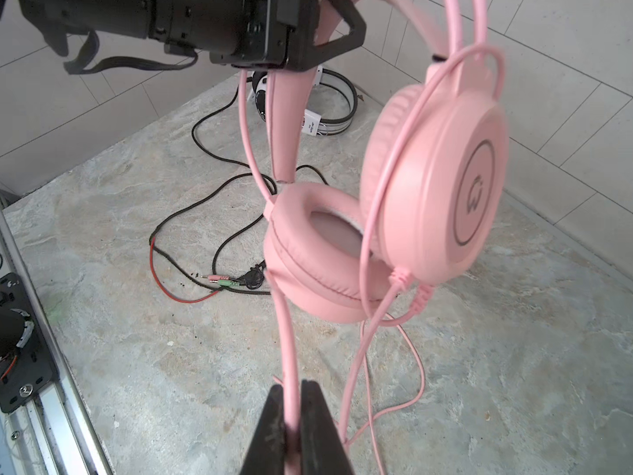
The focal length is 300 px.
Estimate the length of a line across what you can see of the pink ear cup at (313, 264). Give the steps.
Actual size ≈ 9.0 cm
Opposite edges: (310, 182), (316, 315)
Size in the image = sqrt((316 - 310)^2 + (315 - 182)^2) = 133 px
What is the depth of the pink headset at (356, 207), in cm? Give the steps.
Actual size ≈ 14.7 cm
Opposite edges: (268, 220), (501, 188)
Size in the image = sqrt((501 - 268)^2 + (220 - 188)^2) = 235 px
Distance from the camera = focal length * actual size / size in the image = 300 * 14.7 / 235 = 18.8 cm
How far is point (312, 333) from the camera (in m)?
0.442
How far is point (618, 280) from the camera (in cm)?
46.4
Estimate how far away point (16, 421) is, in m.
0.399
